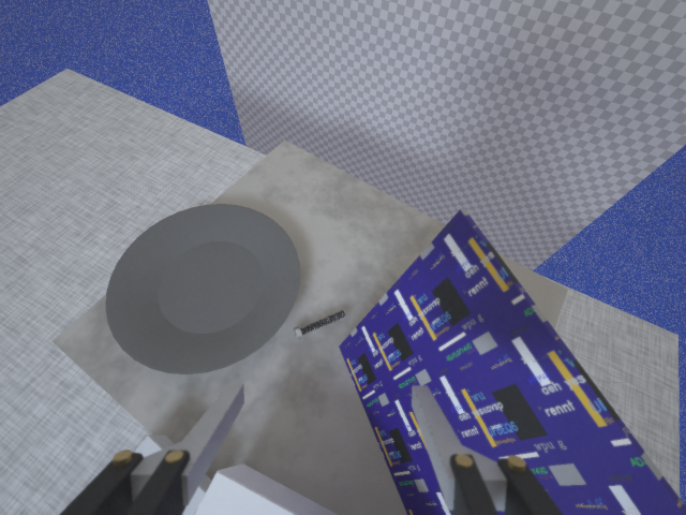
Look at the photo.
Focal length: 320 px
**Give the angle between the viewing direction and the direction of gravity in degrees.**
30

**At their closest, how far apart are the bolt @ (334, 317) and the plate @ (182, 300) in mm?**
13

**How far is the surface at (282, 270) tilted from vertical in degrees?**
67

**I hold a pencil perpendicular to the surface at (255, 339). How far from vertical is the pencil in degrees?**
23

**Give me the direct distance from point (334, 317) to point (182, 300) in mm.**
154

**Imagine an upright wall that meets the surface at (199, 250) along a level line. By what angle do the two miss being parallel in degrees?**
89

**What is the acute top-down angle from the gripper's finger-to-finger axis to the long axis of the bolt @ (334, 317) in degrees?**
26

